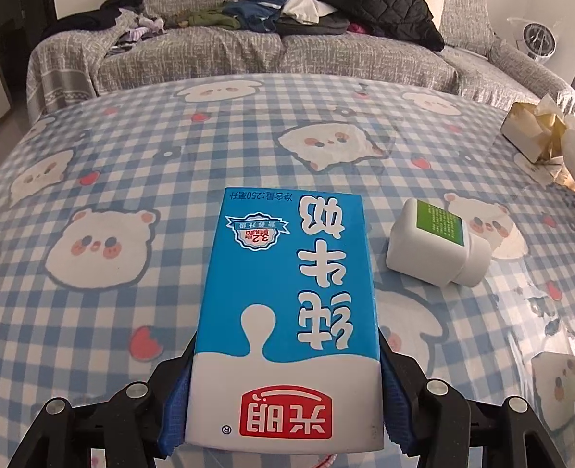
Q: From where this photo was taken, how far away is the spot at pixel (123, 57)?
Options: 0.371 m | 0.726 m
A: 0.726 m
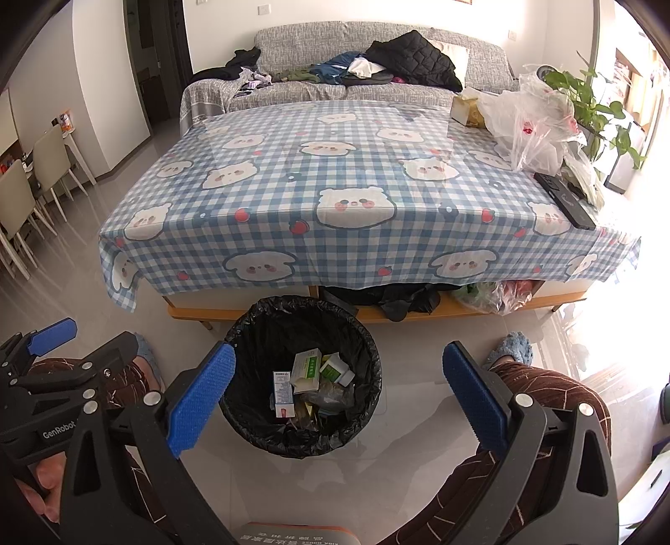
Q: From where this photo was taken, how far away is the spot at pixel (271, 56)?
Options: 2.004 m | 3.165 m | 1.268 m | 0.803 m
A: 1.268 m
